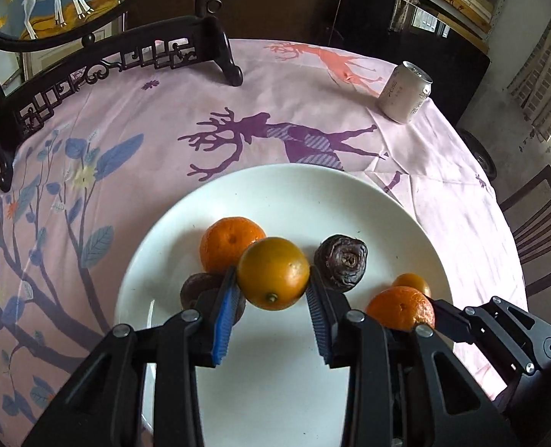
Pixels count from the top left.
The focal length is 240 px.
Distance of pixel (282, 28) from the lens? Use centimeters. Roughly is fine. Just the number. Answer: 69
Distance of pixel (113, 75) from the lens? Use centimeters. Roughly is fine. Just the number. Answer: 25
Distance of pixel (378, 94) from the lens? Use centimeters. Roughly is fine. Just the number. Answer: 33
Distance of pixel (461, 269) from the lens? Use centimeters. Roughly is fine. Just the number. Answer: 20
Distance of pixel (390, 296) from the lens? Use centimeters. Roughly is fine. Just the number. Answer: 12
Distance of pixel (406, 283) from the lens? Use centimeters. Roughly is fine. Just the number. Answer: 15
